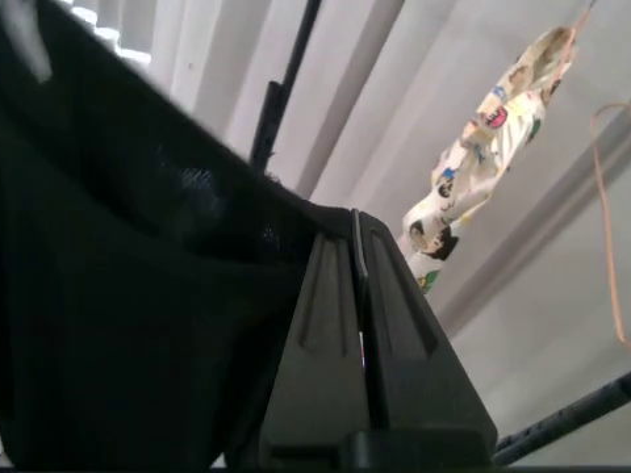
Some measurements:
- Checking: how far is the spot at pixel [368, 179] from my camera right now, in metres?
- About 1.210m from the camera.
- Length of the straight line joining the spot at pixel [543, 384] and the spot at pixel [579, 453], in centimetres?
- Around 17.3cm.
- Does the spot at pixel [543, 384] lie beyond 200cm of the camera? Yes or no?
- no
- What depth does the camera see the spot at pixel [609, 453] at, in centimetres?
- It's 91.5cm away.
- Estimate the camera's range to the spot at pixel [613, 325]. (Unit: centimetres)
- The camera is 84.7cm from the spot at pixel [613, 325].
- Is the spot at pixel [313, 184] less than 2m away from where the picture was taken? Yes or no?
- yes
